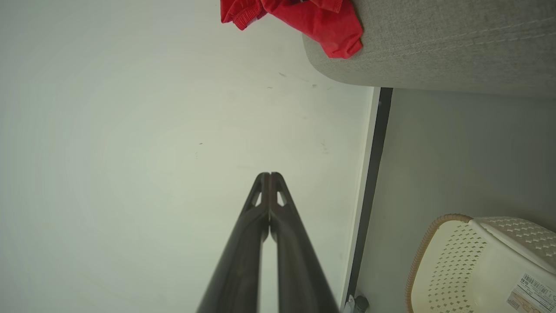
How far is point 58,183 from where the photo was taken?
595 mm

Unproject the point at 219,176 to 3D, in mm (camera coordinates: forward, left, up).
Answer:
(678, 195, -8)

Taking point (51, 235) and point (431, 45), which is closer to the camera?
point (431, 45)

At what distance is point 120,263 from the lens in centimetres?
77.0

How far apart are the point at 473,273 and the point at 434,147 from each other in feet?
0.976

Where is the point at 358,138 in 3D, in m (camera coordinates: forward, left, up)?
(0.677, -0.257, 0.114)

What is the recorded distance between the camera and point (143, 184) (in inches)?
25.62

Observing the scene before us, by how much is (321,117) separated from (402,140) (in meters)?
0.254

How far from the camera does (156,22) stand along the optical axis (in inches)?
18.90

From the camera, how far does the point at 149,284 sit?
2.760ft

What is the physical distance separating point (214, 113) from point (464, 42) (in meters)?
0.560

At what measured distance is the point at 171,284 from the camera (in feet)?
2.809

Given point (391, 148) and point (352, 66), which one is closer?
point (352, 66)

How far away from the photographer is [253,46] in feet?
1.748

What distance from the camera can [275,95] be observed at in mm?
592

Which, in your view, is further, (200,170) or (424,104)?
(200,170)

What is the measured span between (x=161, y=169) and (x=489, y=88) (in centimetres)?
72.4

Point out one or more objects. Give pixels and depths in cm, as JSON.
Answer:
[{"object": "seat", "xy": [434, 48], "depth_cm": 15.7}]
